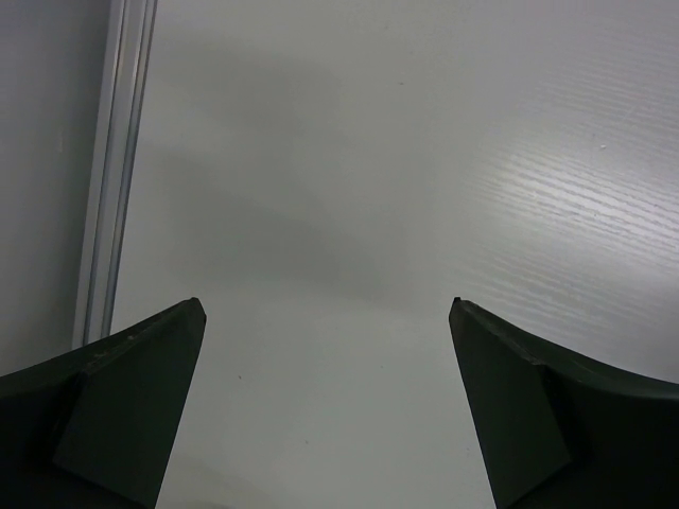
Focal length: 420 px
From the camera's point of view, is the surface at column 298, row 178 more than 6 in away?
Yes.
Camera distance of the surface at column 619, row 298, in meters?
The camera is 0.245 m from the surface at column 619, row 298.
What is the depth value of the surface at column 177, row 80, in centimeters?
The surface at column 177, row 80 sits about 26.4 cm away.
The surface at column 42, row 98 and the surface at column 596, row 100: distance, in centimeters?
About 38.3 cm.
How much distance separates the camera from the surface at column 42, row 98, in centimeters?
Looks like 31.7 cm.
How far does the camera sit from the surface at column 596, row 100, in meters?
0.224 m from the camera.
